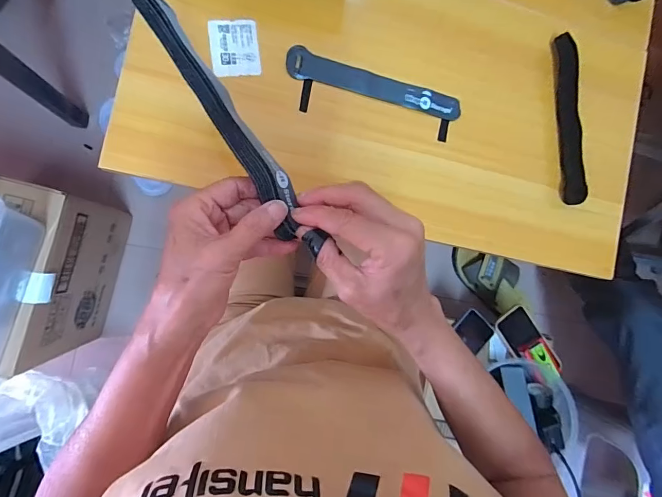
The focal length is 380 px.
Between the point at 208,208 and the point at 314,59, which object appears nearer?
the point at 208,208

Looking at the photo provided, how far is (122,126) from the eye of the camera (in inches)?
15.09

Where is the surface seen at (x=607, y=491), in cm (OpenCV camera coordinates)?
(79.2, 69.5, 108.5)

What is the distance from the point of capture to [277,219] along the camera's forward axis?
26.2 cm

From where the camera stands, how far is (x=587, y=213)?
0.460m

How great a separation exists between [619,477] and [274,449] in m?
1.299

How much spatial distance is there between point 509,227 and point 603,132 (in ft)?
0.512

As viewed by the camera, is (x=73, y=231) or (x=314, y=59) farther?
(x=73, y=231)

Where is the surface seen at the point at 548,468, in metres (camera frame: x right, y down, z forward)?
(0.181, 0.183, 0.315)

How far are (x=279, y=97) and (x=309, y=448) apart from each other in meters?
0.340

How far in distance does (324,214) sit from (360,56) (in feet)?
0.829

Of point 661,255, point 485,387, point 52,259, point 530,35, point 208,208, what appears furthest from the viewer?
point 661,255

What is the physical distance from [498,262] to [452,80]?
0.586m

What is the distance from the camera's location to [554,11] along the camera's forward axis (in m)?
0.500

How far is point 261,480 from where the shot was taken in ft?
0.662

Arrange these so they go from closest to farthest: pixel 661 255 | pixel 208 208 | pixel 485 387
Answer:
pixel 208 208 → pixel 485 387 → pixel 661 255

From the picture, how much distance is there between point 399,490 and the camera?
211 millimetres

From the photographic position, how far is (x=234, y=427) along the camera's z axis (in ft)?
0.770

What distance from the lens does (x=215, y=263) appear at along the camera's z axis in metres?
0.236

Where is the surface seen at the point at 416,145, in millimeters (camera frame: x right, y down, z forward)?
(98, -118, 434)

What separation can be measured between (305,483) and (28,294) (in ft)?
1.834

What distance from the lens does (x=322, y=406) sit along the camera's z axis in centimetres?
26.1

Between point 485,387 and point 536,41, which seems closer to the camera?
point 485,387
